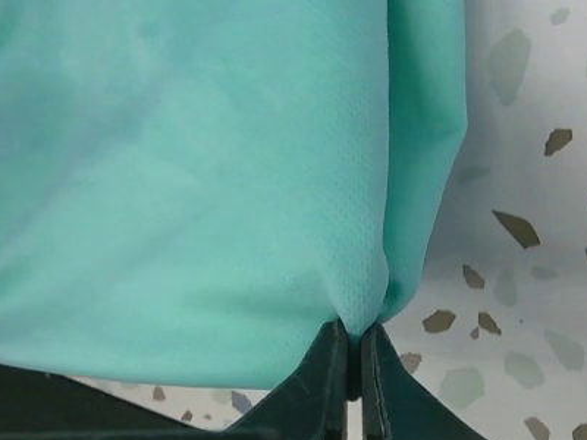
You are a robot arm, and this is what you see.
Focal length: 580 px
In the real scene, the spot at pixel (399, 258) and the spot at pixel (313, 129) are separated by forty-one millimetres, point to point.
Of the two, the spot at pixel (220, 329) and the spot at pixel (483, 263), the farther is the spot at pixel (483, 263).
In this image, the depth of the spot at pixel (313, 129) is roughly one hundred fifty-five millimetres.
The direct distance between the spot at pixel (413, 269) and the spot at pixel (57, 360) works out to one hundred thirty-four millimetres.
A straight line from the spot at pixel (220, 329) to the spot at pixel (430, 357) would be ninety millimetres long.
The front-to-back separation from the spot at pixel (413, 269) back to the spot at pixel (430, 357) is fifty-eight millimetres.
